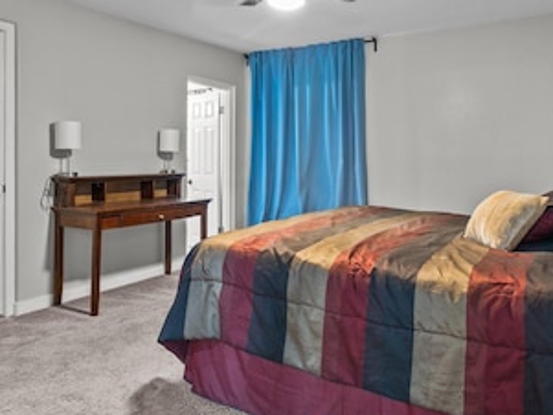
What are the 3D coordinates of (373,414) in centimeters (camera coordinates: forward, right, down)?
(199, 38, 79)

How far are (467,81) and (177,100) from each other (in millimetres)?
2786

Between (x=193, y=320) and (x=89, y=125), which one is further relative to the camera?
(x=89, y=125)

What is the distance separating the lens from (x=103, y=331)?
11.0 feet

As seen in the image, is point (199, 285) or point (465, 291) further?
point (199, 285)

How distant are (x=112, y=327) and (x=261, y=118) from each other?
293 centimetres

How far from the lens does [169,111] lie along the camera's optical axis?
187 inches

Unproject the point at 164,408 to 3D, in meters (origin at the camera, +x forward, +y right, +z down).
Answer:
(2.38, -0.50, 0.90)

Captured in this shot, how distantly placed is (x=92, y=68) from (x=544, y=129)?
12.7 feet

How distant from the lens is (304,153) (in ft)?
17.5

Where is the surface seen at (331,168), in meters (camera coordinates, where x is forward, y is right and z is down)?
(5.20, 0.60, -0.44)

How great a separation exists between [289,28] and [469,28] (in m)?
1.68

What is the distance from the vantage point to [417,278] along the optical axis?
183 centimetres

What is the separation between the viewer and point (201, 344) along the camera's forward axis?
2453 mm

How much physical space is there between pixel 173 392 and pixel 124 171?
240 cm

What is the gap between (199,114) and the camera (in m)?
5.87

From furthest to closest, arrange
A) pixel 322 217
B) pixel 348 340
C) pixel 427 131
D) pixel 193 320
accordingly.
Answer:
pixel 427 131
pixel 322 217
pixel 193 320
pixel 348 340

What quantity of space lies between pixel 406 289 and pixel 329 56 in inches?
148

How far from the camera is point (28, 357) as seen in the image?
297 centimetres

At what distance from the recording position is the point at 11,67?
3.51 metres

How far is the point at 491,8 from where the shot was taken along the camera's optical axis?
383cm

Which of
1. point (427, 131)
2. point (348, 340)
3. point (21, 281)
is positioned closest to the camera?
point (348, 340)
